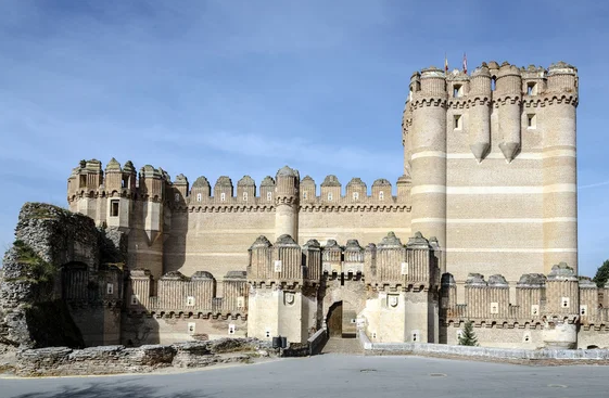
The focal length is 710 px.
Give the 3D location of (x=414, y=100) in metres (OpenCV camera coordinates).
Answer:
(6.25, -5.63, 40.43)

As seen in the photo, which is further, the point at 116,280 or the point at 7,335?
the point at 116,280

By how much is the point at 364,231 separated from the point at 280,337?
19.5m

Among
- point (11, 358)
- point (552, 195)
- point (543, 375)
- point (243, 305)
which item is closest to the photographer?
point (543, 375)

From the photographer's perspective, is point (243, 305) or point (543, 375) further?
point (243, 305)

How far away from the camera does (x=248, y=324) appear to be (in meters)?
28.7

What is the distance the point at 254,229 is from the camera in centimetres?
4218

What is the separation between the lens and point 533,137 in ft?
130

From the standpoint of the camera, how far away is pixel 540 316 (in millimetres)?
28817

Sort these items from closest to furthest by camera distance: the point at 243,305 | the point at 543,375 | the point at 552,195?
the point at 543,375 → the point at 243,305 → the point at 552,195

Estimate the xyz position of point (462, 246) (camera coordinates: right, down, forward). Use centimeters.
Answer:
(863, 260, 3859)

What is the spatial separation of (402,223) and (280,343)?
1983 cm

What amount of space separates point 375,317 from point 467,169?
15.1m

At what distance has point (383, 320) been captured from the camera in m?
26.8

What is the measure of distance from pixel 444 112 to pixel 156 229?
17719 mm

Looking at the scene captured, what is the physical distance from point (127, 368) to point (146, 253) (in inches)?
873

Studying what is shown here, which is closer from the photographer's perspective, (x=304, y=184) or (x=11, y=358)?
(x=11, y=358)

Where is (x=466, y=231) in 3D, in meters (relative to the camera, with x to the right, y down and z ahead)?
(8.86, 1.79, 38.81)

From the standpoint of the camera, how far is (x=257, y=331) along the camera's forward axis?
27.3m

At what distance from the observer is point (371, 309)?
2747cm

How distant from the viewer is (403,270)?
26758mm

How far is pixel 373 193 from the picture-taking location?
136ft

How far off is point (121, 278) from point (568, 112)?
25.4 m
